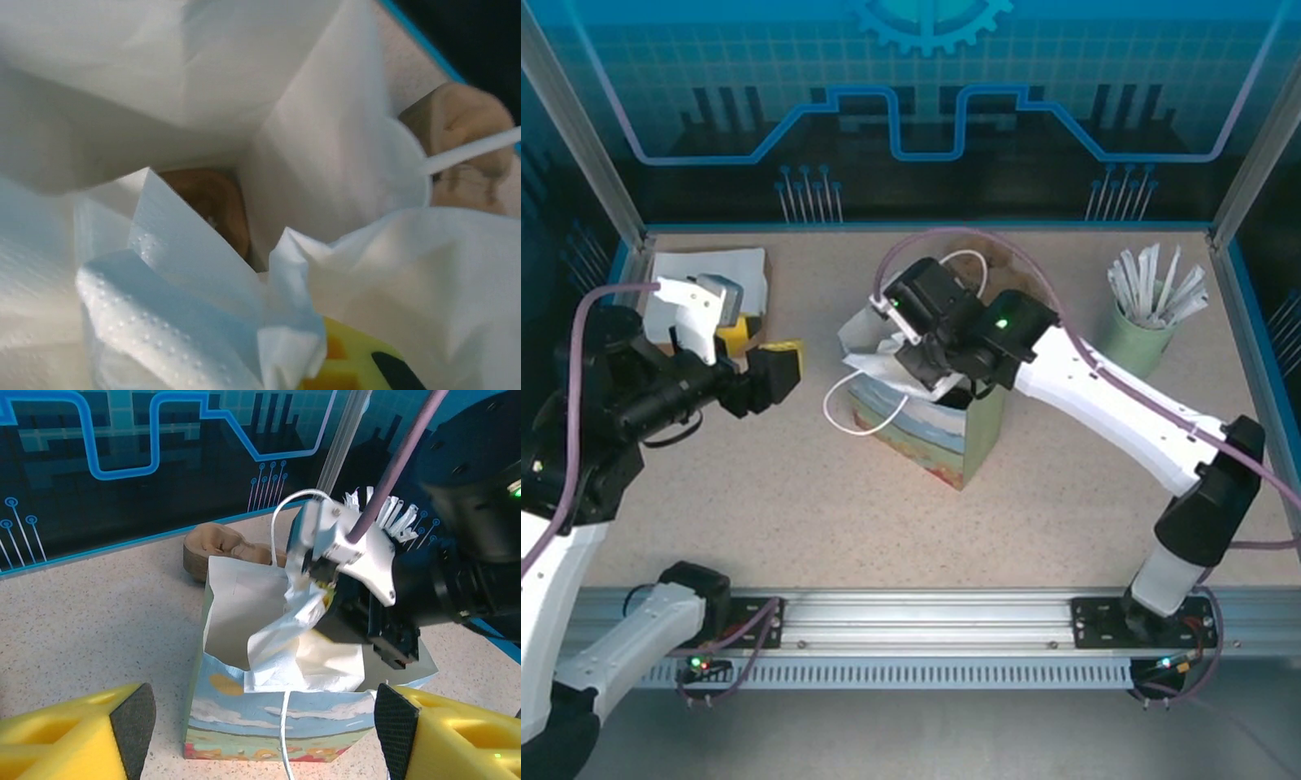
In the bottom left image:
Input: Please check if the fingers are aligned to the crumpled white napkin at [282, 641] within 50 millimetres. Reply YES or NO.
Output: NO.
Input: If the hand keeps moving straight where it points, how far until the fingertips are level with the crumpled white napkin at [282, 641]? Answer in a sentence.
Output: Projected onto the approach axis, the distance from the fingertips to the crumpled white napkin at [282, 641] comes to 149 millimetres.
